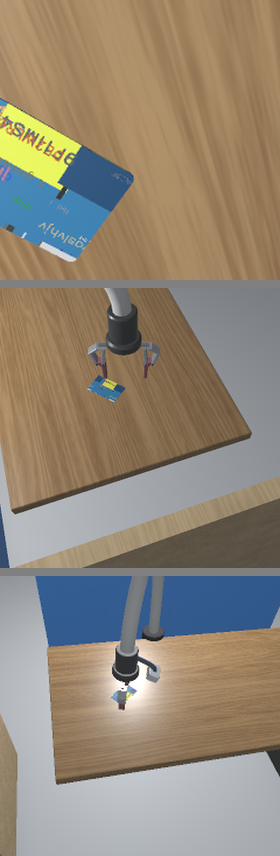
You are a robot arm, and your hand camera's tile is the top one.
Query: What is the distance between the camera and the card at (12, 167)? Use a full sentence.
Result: From the viewpoint of this photo, the card at (12, 167) is 172mm away.
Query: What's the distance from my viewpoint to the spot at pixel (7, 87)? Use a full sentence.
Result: The estimated depth of the spot at pixel (7, 87) from the camera is 158mm.
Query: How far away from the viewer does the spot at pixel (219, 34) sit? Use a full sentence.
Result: In this image, the depth of the spot at pixel (219, 34) is roughly 149mm.
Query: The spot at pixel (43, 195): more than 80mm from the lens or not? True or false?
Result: True.
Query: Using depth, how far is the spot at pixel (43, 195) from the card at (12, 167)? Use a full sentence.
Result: The segment joining the spot at pixel (43, 195) and the card at (12, 167) has a length of 18mm.
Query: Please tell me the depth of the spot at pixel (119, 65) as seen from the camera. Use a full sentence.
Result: The camera sees the spot at pixel (119, 65) at a depth of 154mm.
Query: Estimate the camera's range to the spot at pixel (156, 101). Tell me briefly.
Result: The depth of the spot at pixel (156, 101) is 160mm.
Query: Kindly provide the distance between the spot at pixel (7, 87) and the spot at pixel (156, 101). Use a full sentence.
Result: Measured in 3D, the distance from the spot at pixel (7, 87) to the spot at pixel (156, 101) is 57mm.
